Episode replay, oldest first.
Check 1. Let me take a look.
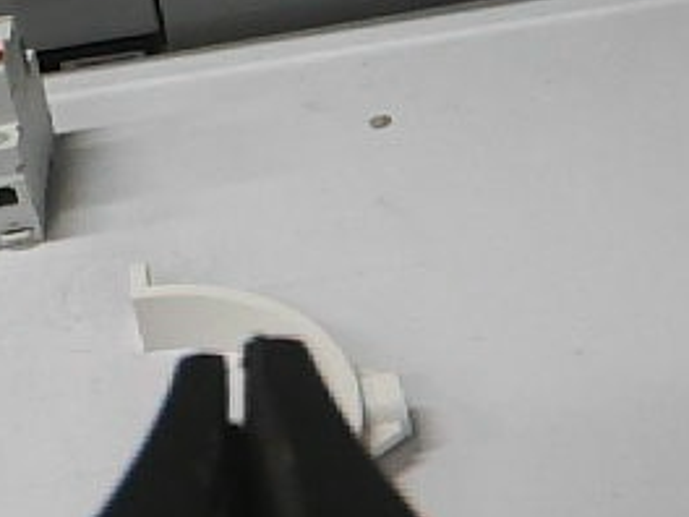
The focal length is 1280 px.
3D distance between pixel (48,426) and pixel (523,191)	181 millimetres
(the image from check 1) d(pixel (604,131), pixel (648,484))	171 millimetres
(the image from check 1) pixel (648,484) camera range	345 millimetres
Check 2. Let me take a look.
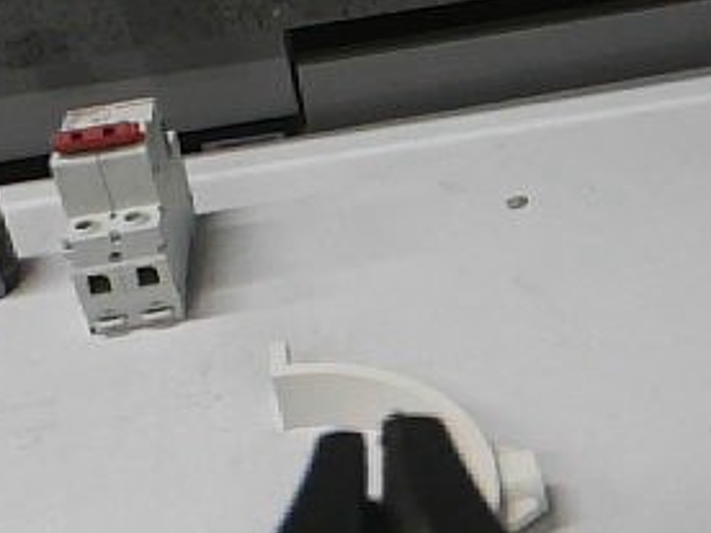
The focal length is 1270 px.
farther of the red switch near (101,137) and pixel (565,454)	The red switch near (101,137)
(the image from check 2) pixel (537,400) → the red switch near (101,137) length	178 millimetres
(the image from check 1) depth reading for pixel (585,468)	351 millimetres
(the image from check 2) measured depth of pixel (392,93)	578 millimetres
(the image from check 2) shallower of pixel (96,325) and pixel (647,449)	Pixel (647,449)
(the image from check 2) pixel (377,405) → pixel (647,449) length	81 millimetres
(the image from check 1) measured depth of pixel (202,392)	105 millimetres
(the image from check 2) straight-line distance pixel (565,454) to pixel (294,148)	238 millimetres
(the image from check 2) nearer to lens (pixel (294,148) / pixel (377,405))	Pixel (377,405)
